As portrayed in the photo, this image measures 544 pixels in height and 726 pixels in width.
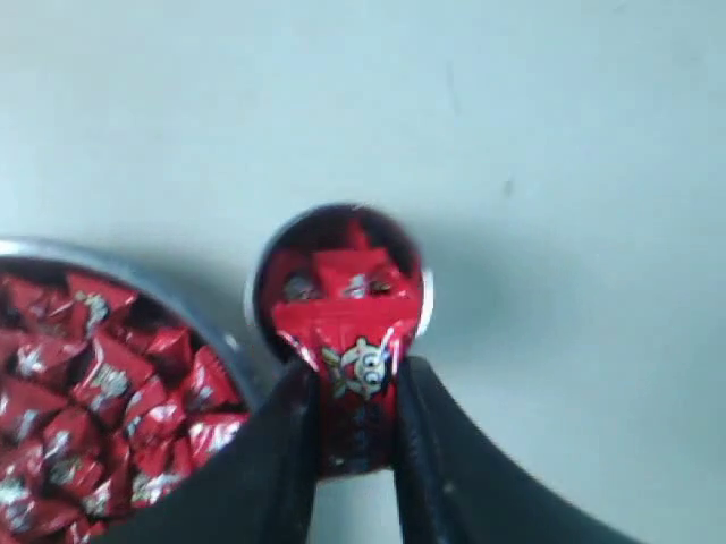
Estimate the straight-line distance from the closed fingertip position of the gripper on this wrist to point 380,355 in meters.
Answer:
0.019

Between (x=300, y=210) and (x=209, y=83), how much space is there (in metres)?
0.075

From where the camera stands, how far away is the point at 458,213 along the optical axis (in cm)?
28.1

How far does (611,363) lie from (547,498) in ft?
0.812

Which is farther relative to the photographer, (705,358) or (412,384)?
(705,358)

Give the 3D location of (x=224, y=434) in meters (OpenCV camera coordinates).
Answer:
(-0.061, 0.082, 0.248)

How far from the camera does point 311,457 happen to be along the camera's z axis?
0.078 meters

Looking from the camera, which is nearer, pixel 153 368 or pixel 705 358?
pixel 153 368

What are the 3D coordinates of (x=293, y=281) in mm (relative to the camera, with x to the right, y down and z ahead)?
(-26, 13, 210)

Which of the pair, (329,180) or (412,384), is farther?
(329,180)

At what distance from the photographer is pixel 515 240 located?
28.3 cm

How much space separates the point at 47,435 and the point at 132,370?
1.79 inches

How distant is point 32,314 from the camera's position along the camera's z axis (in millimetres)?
240

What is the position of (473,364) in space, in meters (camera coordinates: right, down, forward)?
(0.056, 0.058, 0.279)

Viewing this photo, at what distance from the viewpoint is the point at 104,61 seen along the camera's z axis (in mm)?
268

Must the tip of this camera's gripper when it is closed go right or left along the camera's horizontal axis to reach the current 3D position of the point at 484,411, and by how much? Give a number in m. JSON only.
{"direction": "right", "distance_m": 0.062}

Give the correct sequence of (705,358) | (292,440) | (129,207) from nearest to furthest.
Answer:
(292,440), (129,207), (705,358)

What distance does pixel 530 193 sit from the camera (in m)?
0.284

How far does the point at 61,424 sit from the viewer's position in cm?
24.4

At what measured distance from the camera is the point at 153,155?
0.883 feet

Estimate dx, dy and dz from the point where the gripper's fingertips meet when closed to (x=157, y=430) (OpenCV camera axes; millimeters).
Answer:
(-88, 47, 123)

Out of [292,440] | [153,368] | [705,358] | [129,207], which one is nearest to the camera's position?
[292,440]

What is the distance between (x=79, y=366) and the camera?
0.249 meters

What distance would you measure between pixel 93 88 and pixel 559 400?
0.897 ft

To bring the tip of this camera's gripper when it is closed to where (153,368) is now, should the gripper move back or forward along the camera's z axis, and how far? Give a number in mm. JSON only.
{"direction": "forward", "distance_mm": 123}

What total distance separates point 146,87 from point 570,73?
0.689 feet

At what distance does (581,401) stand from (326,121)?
7.47 inches
